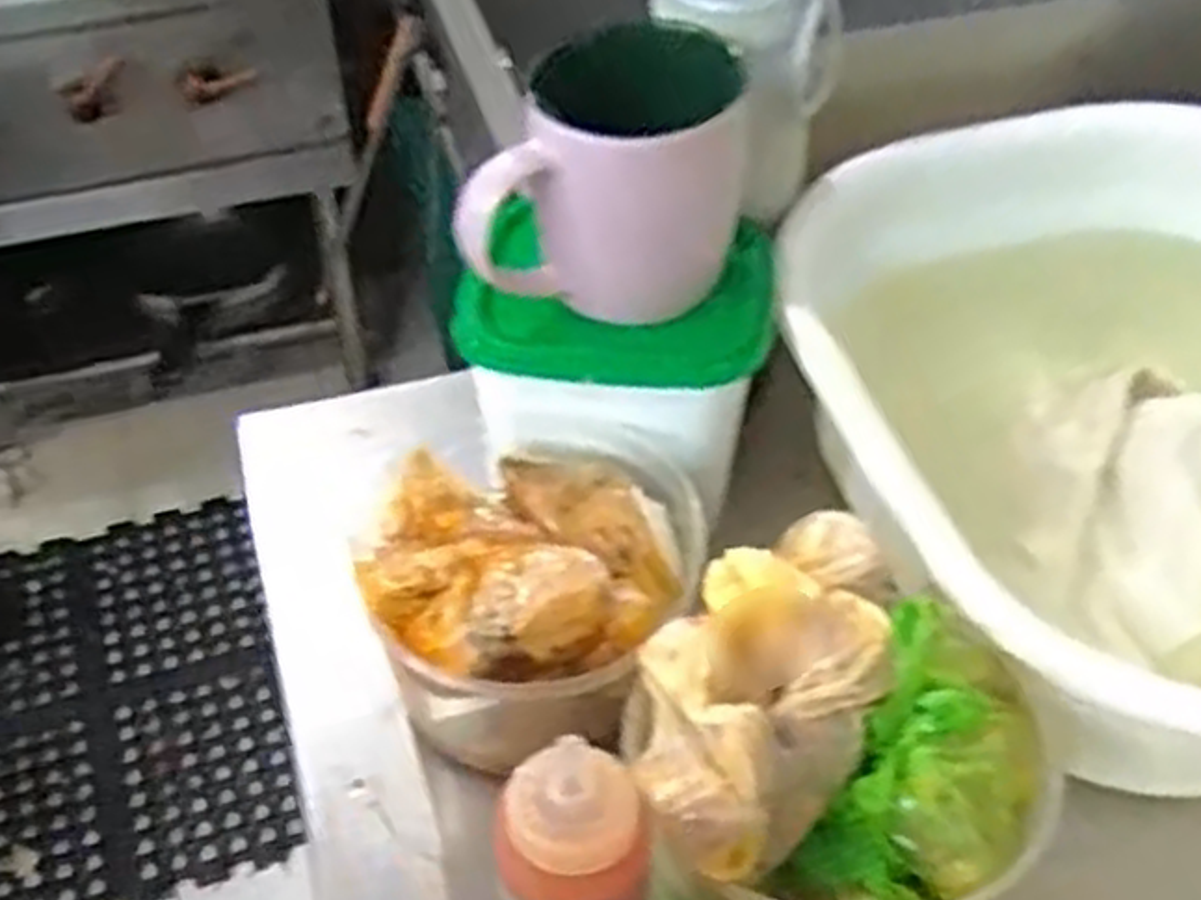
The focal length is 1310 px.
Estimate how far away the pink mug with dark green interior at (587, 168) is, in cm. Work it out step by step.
Endpoints: (618, 23), (616, 325)
Real size: about 12.4 cm
Size in the image = sqrt((618 - 616)^2 + (325 - 23)^2) = 302 px
Depth = focal length * real size / size in the image = 1310 * 12.4 / 302 = 53.8 cm
